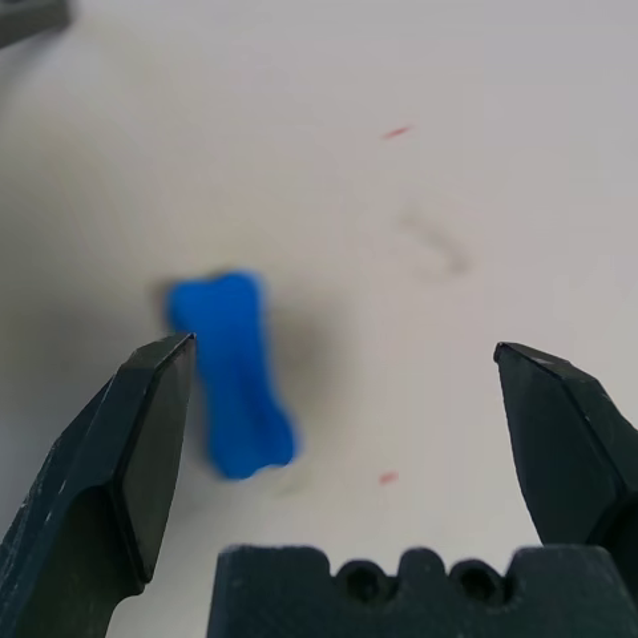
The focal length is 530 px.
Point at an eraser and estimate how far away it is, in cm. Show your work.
Location: (233, 375)
Opposite edges: (208, 277), (252, 473)
Apparent size = √((252 − 208)² + (473 − 277)²) = 201 px
Real size ≈ 6.9 cm
Distance from the camera = focal length × real size / apparent size = 530 × 6.9 / 201 = 18.2 cm
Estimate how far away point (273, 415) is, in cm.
17.8
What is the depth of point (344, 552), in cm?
17.5
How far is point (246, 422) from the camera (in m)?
0.177
